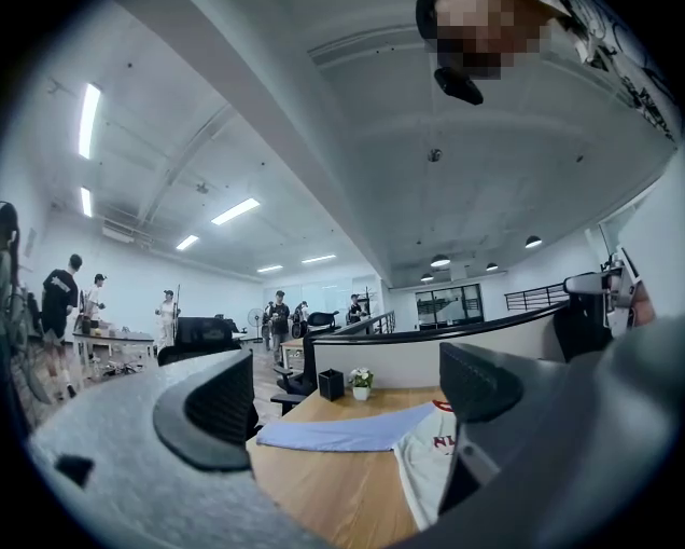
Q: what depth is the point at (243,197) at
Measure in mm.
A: 3066 mm
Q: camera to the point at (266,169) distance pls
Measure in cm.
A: 248.4 cm
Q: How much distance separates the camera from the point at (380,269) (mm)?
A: 4109 mm
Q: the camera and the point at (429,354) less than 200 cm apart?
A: yep
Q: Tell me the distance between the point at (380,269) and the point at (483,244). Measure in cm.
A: 503.6 cm
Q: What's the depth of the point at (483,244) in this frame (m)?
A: 5.327 m
